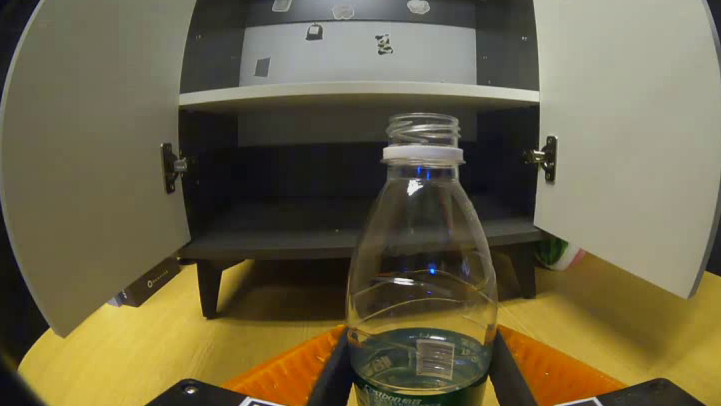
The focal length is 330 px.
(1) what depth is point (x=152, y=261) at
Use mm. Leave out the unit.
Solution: 276
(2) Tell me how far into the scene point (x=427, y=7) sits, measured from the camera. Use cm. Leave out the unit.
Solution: 54
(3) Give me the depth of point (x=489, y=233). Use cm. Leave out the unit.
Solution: 37
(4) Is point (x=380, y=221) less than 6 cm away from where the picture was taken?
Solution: no
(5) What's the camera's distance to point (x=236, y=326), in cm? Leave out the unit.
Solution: 39
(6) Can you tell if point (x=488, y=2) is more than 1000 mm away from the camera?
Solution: no
